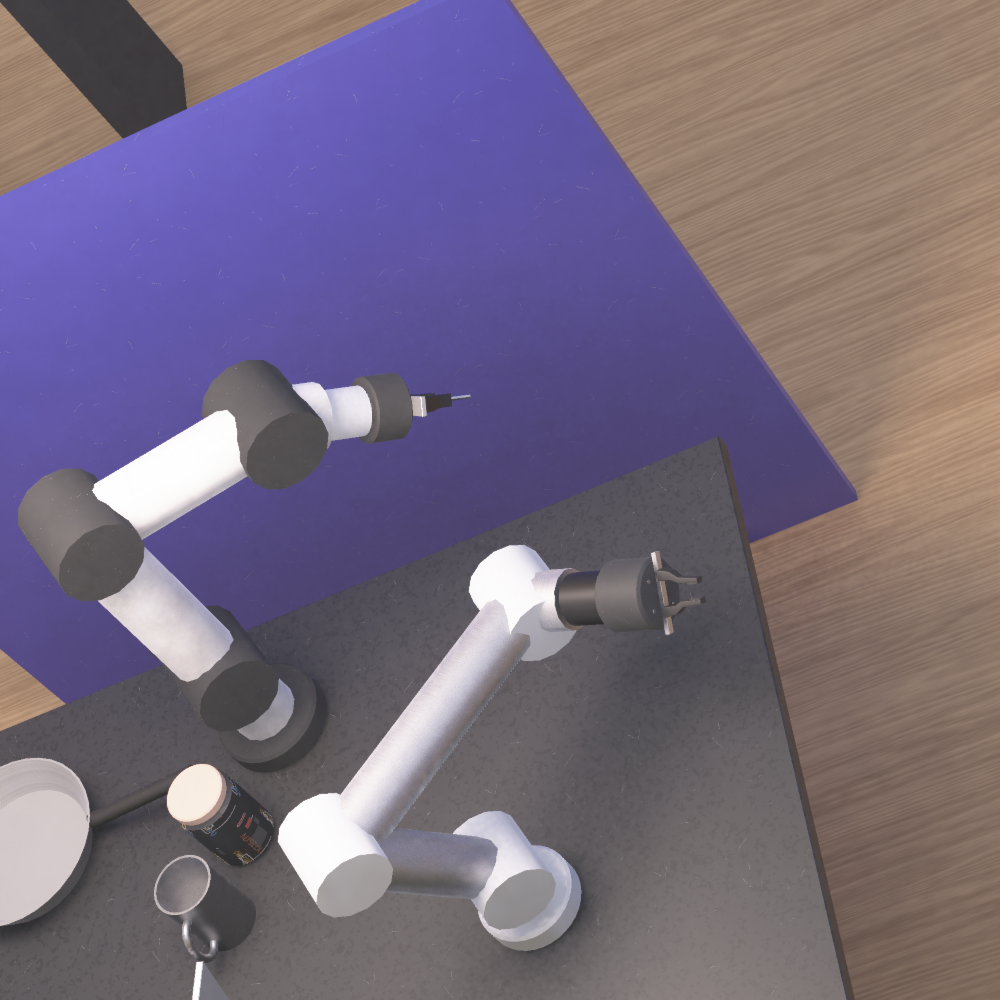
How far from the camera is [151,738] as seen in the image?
4.12 meters

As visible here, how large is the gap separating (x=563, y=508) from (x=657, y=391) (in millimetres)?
404

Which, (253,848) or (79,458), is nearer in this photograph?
(253,848)

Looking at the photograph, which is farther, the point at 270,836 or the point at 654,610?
the point at 270,836

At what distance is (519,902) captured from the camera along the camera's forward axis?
3614mm

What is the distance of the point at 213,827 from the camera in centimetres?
385.9

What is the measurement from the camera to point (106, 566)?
3.64 m

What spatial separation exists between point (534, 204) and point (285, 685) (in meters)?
0.69

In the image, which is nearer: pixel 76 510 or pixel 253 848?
pixel 76 510

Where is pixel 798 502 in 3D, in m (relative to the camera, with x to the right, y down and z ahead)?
(0.434, 0.004, 4.597)

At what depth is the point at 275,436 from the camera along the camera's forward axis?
3.68 meters

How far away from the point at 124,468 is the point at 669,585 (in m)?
0.66

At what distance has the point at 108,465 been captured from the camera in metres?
4.32

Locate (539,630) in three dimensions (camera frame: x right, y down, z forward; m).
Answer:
(0.045, 0.150, 3.625)

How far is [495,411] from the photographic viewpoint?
170.74 inches

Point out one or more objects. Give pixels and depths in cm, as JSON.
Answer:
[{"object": "mug", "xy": [204, 906], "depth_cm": 380.8}]

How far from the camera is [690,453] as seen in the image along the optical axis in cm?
395.9

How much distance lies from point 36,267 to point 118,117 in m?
1.55
